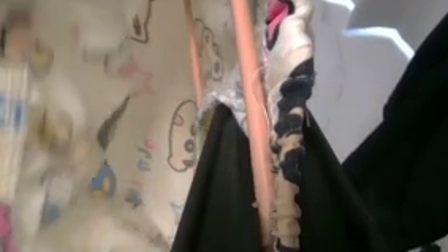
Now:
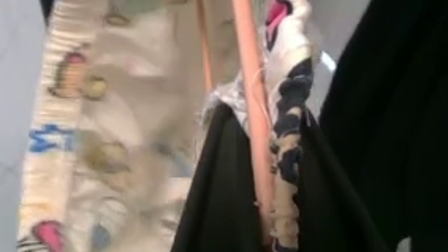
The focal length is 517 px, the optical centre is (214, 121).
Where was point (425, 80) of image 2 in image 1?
out of view
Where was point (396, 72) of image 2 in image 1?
out of view
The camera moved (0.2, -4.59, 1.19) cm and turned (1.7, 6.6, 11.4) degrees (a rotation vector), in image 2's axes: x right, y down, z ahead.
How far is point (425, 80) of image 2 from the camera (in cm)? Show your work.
Match in image 1: out of view, so can't triangulate
Depth by eye ~ 55.6 cm
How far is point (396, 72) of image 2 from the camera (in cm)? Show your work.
Match in image 1: out of view, so can't triangulate
Depth by eye ~ 59.5 cm
